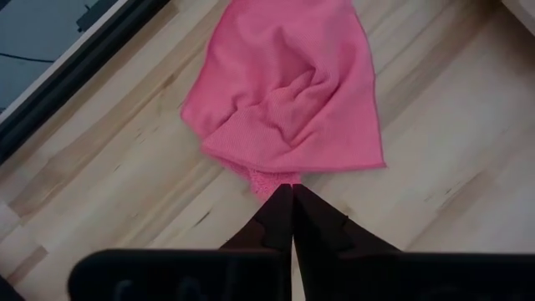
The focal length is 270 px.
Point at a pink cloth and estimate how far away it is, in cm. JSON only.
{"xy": [292, 92], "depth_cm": 28.5}
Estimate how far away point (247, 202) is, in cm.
30.1
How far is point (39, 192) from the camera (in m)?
0.30
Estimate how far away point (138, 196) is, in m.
0.30
